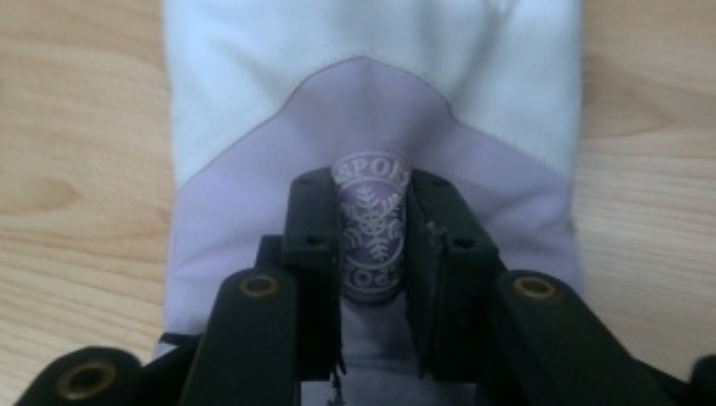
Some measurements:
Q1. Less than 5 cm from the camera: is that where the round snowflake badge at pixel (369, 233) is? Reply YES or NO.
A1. NO

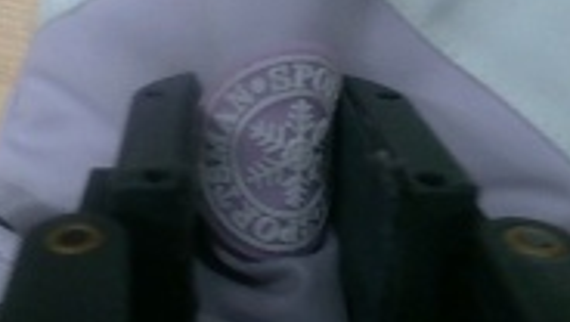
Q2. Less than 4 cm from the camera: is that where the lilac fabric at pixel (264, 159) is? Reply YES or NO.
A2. NO

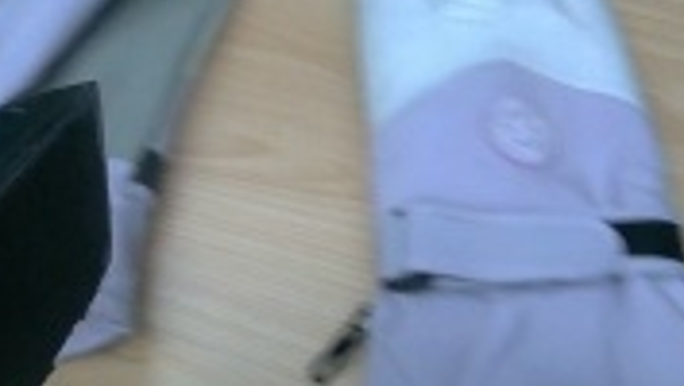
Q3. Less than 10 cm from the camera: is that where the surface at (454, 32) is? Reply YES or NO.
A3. NO

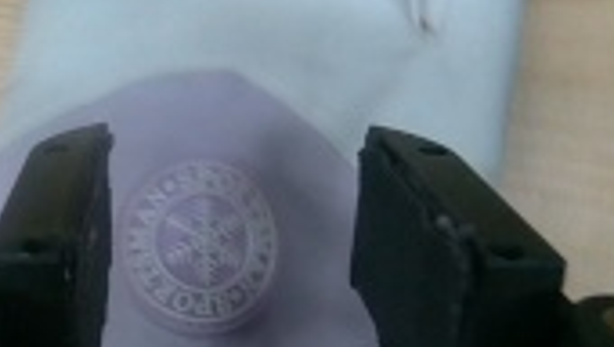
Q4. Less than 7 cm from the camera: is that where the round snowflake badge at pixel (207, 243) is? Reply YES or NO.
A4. NO

